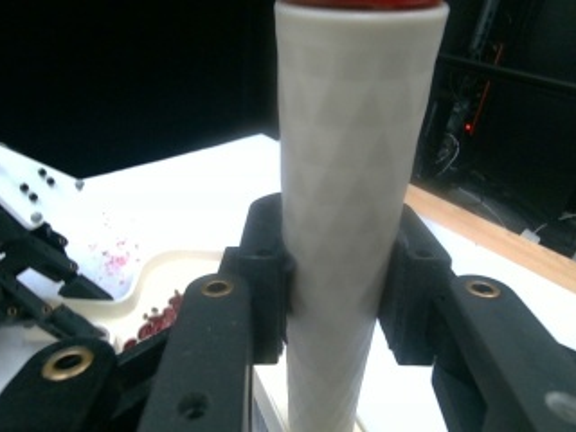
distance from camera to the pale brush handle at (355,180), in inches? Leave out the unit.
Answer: 2.6
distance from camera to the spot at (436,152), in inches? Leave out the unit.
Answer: 74.5
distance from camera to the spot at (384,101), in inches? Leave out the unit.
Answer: 2.4
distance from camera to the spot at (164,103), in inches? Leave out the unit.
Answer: 50.1
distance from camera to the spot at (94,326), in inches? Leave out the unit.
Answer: 11.4
